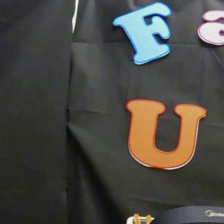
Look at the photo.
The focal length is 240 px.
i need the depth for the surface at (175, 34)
About 36.9 inches.
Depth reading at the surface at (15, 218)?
About 28.6 inches.
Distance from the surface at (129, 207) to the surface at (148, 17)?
About 37.9 inches.
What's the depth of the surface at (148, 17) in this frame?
About 38.7 inches.
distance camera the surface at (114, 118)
About 38.0 inches.
